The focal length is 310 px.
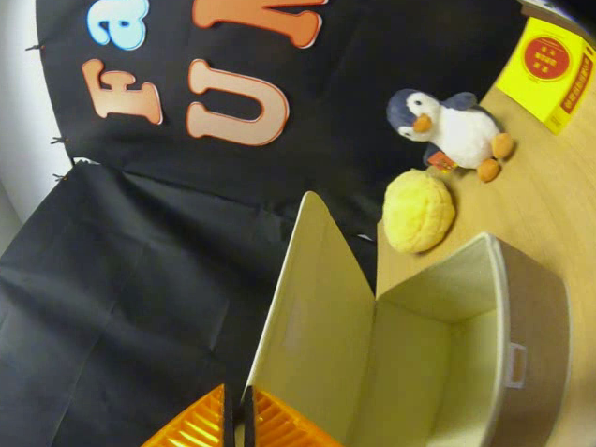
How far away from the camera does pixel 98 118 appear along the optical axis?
0.886m

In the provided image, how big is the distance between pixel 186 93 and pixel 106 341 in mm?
894

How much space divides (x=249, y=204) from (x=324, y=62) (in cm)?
68.8

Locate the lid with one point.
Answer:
(315,314)

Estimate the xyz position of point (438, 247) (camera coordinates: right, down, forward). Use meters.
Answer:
(0.289, 0.047, 0.585)

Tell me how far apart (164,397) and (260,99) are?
1.012 meters

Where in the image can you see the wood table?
(573, 201)

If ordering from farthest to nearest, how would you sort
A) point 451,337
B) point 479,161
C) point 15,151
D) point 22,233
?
1. point 15,151
2. point 22,233
3. point 479,161
4. point 451,337

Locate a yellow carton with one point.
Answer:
(549, 70)

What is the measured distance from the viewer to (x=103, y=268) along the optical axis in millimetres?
871

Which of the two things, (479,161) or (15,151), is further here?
(15,151)

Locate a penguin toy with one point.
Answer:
[455, 131]

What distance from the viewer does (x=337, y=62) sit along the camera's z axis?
649mm

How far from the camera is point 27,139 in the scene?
1.047 m

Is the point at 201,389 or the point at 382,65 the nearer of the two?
the point at 382,65

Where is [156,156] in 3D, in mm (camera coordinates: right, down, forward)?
(-511, -304, 1035)

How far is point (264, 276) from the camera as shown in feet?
3.403

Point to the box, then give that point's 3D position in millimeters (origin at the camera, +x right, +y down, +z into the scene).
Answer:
[469, 351], at (247, 184, 339)

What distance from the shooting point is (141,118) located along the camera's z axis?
875mm

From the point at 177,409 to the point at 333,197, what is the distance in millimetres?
946

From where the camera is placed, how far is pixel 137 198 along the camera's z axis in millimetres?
1071

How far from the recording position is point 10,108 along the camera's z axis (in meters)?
0.873
